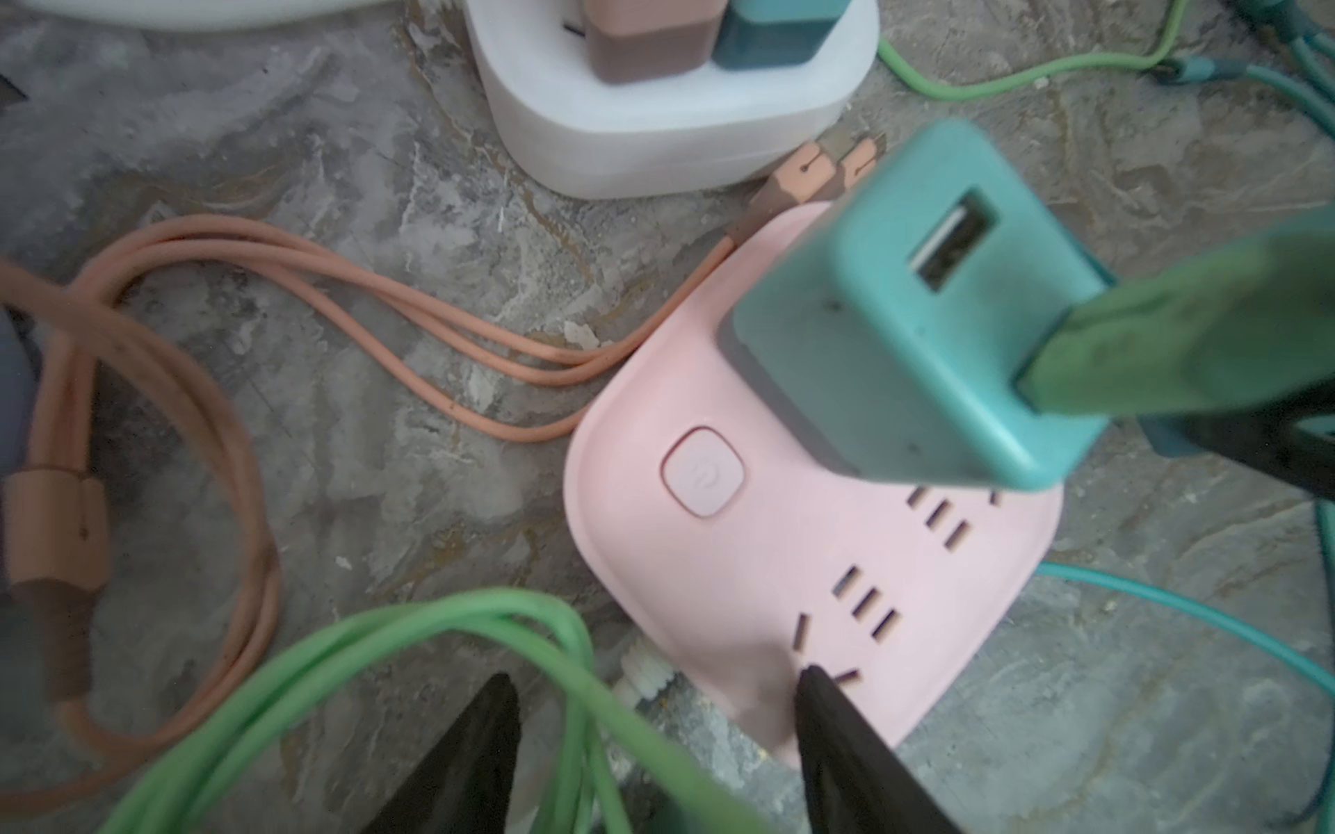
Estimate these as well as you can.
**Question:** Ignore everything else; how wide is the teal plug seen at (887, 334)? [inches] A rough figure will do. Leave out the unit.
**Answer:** 2

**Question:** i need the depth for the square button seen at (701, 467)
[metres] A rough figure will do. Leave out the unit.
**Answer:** 0.10

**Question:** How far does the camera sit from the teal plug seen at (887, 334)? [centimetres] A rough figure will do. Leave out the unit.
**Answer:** 5

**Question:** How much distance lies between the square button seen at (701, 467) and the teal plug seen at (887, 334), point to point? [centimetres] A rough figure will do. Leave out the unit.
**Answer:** 5

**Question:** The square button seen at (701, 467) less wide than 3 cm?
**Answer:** yes

